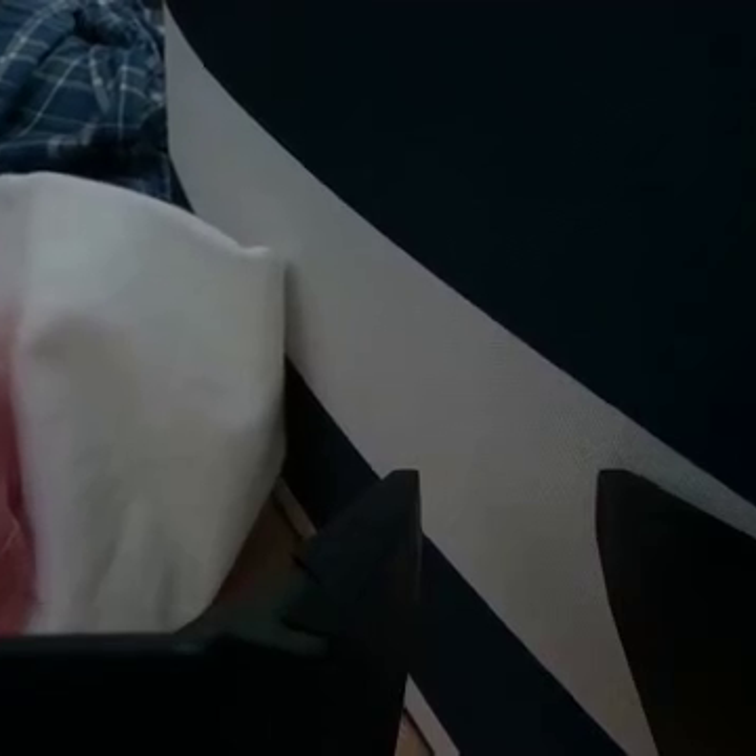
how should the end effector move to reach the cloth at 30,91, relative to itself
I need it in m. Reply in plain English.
Looks like 0.248 metres to the left, 0.075 metres up and 0.328 metres forward.
